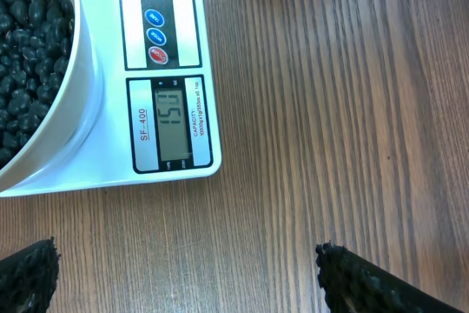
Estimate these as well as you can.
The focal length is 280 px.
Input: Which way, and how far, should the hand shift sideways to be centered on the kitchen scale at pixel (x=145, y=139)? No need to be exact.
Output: Just about 3 centimetres to the left.
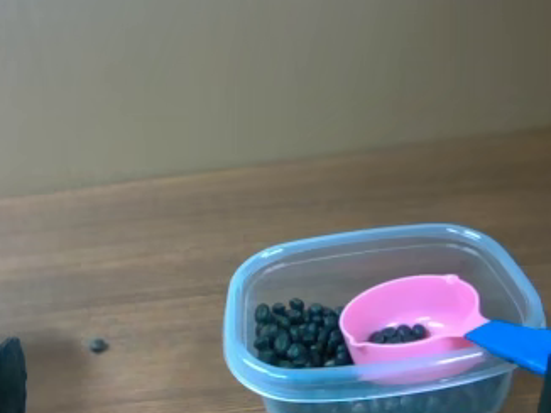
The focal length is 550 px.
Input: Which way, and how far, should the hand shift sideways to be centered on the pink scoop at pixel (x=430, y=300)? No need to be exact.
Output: Just about 8 centimetres to the right.
